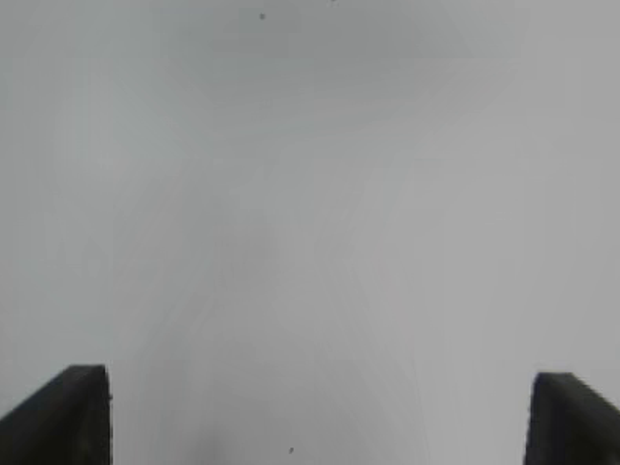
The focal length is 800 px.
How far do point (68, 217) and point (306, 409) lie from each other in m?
0.127

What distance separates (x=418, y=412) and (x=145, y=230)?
13.4 centimetres

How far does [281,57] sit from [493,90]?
9.8 cm

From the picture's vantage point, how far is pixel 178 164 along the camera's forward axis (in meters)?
0.348

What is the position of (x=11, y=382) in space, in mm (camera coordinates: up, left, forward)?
(-58, 115, 315)

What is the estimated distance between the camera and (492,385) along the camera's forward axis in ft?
1.054

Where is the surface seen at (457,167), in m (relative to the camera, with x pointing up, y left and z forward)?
(0.029, -0.065, 0.352)

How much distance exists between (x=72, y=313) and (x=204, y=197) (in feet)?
0.234

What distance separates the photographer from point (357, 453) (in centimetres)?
31.2

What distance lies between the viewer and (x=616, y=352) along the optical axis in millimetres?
328

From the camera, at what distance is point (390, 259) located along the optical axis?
337 millimetres

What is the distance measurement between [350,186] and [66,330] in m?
0.131

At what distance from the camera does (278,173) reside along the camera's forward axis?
34.8 centimetres

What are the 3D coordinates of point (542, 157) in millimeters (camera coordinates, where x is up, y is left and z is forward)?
(33, -103, 355)

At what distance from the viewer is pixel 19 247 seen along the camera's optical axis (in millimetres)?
334

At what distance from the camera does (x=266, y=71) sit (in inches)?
14.34

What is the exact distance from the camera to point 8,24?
0.368 metres

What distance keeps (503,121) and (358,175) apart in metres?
0.071
